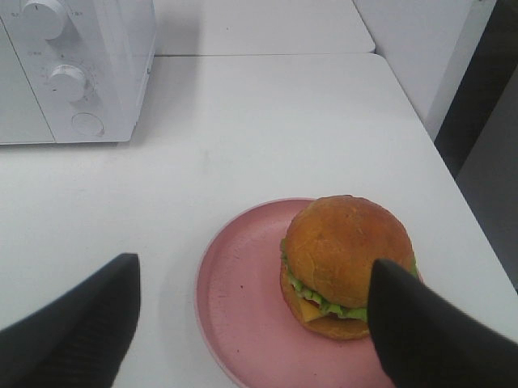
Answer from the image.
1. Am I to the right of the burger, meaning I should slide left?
No
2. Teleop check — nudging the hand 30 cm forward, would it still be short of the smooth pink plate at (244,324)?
No
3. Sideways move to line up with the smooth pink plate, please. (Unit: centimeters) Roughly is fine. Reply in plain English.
Best guess: 1 cm to the left.
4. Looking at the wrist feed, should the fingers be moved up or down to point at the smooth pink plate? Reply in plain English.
Down in the wrist-cam view.
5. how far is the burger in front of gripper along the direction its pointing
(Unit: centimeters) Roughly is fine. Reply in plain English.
Around 16 cm forward.
